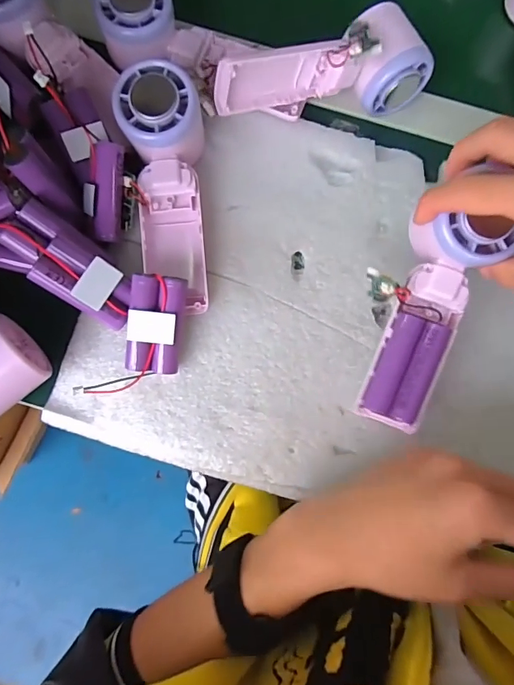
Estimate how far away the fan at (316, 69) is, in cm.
30.8
